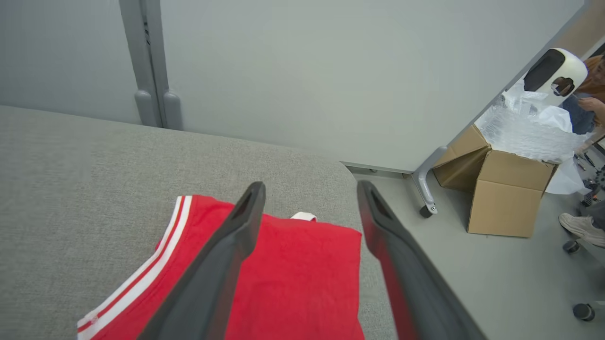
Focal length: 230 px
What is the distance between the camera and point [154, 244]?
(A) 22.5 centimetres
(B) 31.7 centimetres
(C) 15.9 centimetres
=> A
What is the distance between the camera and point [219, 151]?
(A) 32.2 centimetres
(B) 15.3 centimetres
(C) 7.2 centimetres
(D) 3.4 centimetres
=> A
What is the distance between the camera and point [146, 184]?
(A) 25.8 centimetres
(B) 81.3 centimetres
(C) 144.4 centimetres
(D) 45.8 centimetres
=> A
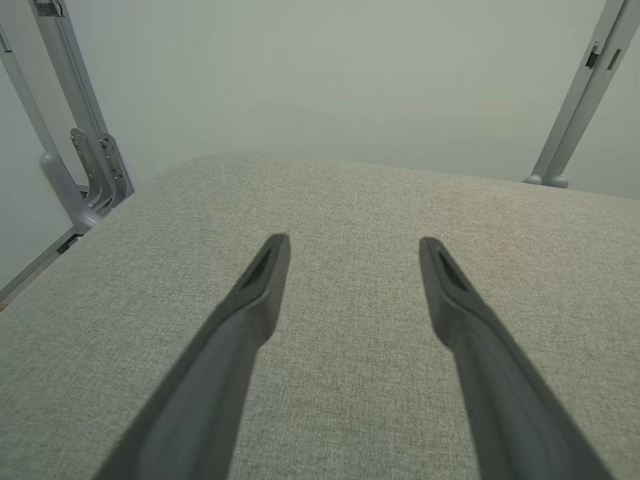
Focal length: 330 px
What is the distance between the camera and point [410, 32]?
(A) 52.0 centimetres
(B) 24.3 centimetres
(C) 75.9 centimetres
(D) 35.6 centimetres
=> A
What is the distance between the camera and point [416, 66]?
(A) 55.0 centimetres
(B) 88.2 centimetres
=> A
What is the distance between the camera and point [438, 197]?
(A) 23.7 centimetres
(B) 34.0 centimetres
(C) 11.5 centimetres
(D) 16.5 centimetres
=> B
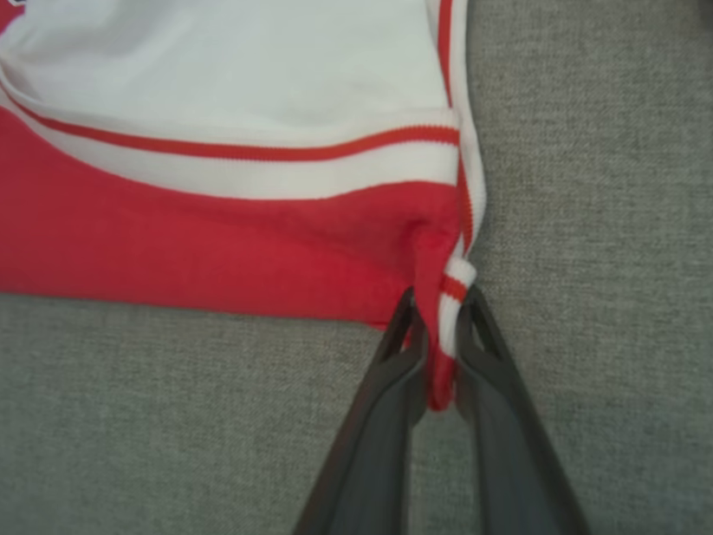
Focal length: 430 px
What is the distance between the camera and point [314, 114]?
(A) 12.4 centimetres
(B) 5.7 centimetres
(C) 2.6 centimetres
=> A
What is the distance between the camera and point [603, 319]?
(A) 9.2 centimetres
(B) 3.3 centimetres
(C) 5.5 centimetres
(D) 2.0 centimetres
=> A
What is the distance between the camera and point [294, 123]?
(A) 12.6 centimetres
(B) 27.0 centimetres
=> A
